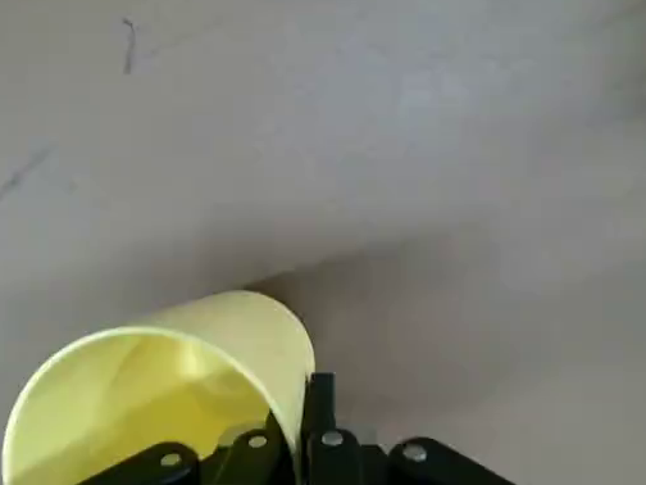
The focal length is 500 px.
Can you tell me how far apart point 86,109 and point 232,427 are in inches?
5.44

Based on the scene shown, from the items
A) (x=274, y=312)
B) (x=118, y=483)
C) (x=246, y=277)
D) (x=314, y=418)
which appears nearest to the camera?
(x=118, y=483)

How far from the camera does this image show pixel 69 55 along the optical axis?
19.7cm

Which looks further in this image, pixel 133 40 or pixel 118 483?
pixel 133 40

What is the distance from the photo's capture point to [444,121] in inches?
7.61

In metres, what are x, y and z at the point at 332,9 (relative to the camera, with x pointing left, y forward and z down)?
(-0.004, 0.190, -0.091)

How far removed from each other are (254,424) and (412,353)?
0.226ft

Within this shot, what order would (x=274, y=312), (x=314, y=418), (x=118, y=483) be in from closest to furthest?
(x=118, y=483)
(x=314, y=418)
(x=274, y=312)

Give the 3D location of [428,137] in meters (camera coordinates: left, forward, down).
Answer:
(-0.042, 0.195, -0.042)

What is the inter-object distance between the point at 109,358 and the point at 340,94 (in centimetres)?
12.6

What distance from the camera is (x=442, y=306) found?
204mm

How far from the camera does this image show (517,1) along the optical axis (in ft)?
0.608

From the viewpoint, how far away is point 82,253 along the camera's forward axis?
0.209 meters

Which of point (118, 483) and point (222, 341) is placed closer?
point (118, 483)

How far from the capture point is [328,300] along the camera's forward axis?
0.206m

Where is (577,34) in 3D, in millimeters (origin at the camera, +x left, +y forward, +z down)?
(-99, 186, -81)

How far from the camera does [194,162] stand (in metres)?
0.201

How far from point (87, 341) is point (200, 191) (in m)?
0.089

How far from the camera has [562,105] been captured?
0.623 ft

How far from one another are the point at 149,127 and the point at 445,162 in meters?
0.120

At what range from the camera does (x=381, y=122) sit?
0.639ft

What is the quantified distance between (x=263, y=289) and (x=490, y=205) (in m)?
0.098

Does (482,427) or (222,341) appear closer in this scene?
(222,341)
